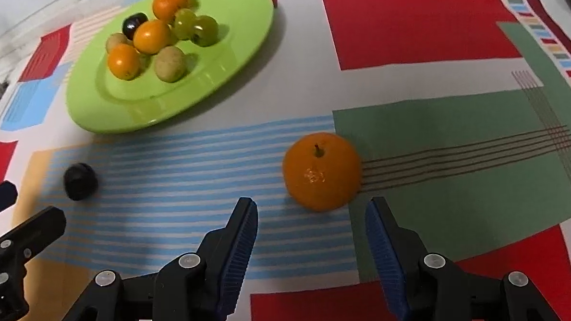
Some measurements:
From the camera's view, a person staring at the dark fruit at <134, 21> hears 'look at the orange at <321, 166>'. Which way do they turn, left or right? right
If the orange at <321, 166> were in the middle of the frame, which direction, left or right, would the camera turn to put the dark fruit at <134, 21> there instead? left
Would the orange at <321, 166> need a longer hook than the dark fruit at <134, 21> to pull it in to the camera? no
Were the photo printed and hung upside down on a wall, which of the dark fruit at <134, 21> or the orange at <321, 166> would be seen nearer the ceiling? the orange
